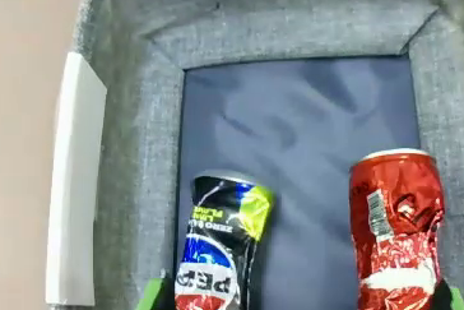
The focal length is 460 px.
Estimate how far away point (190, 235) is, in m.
0.25
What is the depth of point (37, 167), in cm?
32.5
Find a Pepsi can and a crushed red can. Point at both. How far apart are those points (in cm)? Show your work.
Pepsi can: pixel (218, 273), depth ≈ 24.3 cm
Crushed red can: pixel (394, 267), depth ≈ 22.8 cm
Gap across the image ≈ 9.1 cm
Depth gap = 24.3 - 22.8 = 1.5 cm
Straight-line distance = √(gap across the image² + depth gap²) = √(9.1² + 1.5²) = 9.2 cm
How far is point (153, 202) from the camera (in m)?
0.29
